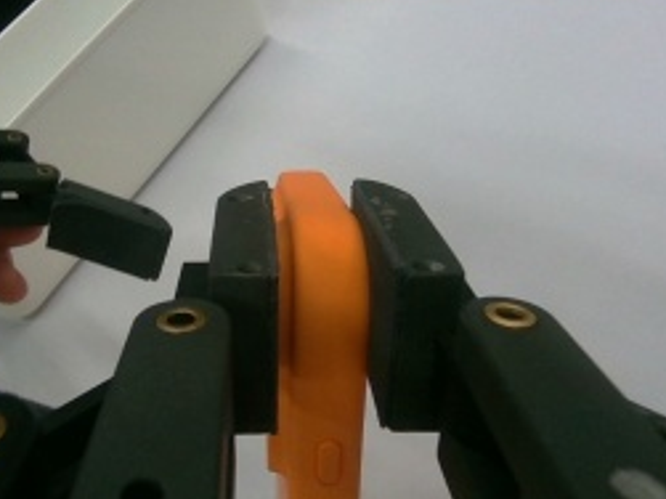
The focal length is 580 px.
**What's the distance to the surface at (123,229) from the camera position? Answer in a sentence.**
In camera coordinates, the surface at (123,229) has a depth of 0.181 m.

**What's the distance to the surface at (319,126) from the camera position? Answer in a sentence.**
In camera coordinates, the surface at (319,126) has a depth of 0.348 m.

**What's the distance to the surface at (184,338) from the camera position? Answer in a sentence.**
In camera coordinates, the surface at (184,338) has a depth of 0.064 m.

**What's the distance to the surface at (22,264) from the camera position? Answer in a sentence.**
In camera coordinates, the surface at (22,264) has a depth of 0.301 m.

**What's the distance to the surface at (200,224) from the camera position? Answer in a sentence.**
In camera coordinates, the surface at (200,224) has a depth of 0.329 m.

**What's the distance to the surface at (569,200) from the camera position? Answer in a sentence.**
In camera coordinates, the surface at (569,200) has a depth of 0.268 m.

